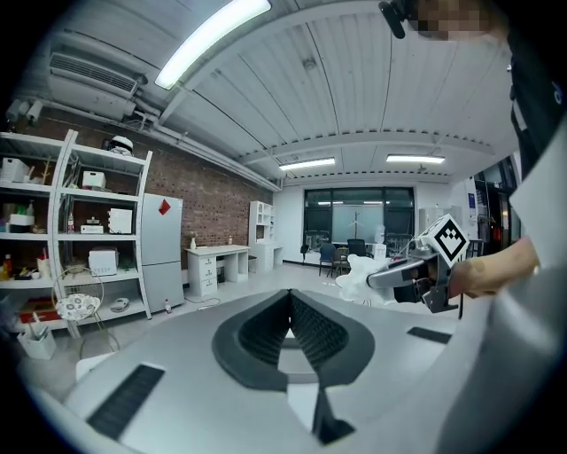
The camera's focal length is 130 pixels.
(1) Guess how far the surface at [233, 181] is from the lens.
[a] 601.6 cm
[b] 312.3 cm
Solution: [b] 312.3 cm
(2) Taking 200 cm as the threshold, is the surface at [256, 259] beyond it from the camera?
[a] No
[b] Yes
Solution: [b] Yes
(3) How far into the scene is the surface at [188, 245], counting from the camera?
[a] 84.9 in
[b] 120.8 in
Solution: [a] 84.9 in
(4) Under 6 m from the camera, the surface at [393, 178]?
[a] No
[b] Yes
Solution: [b] Yes
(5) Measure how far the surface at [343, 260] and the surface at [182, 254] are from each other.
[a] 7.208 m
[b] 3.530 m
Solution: [b] 3.530 m
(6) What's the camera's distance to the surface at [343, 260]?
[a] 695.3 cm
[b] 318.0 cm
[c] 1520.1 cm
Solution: [b] 318.0 cm
